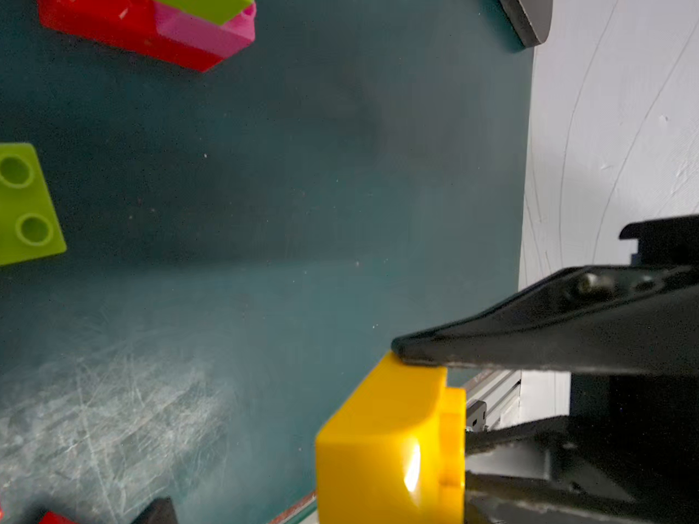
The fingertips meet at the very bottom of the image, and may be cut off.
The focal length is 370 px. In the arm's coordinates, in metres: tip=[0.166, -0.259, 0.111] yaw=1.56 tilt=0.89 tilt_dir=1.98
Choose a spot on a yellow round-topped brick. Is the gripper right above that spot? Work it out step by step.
Yellow round-topped brick: at (391, 471)
Where the gripper would land: (145, 417)
Offset right in the picture ≈ -0.003 m
Offset up in the picture ≈ 0.024 m (measured in the arm's xy plane; from this camera angle, the point appears below the landing spot)
Picture right, in the arm's axes = (cos(yaw), sin(yaw)) = (cos(1.56), sin(1.56)) = (0.011, 1.000)
Picture up, in the arm's axes = (-sin(yaw), cos(yaw)) = (-1.000, 0.011)
Move = offset right · picture right + offset up · picture up = -0.003 · (0.011, 1.000) + 0.024 · (-1.000, 0.011) = (-0.024, -0.003) m
Target = tip + move = (0.166, -0.259) + (-0.024, -0.003) = (0.142, -0.262) m
Length of the move = √((-0.024)² + (-0.003)²) = 0.024 m
Lined up (within 0.02 m)? 0.024 ≥ 0.02, so no
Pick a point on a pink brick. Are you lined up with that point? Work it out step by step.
Pink brick: at (223, 39)
Where the gripper would land: (145, 417)
Offset right in the picture ≈ 0.028 m
Offset up in the picture ≈ 0.142 m
Picture right, in the arm's axes = (cos(yaw), sin(yaw)) = (cos(1.56), sin(1.56)) = (0.011, 1.000)
Picture up, in the arm's axes = (-sin(yaw), cos(yaw)) = (-1.000, 0.011)
Move = offset right · picture right + offset up · picture up = 0.028 · (0.011, 1.000) + 0.142 · (-1.000, 0.011) = (-0.142, 0.030) m
Target = tip + move = (0.166, -0.259) + (-0.142, 0.030) = (0.024, -0.229) m
Length of the move = √((-0.142)² + 0.030²) = 0.145 m
Lined up (within 0.02 m)? 0.145 ≥ 0.02, so no
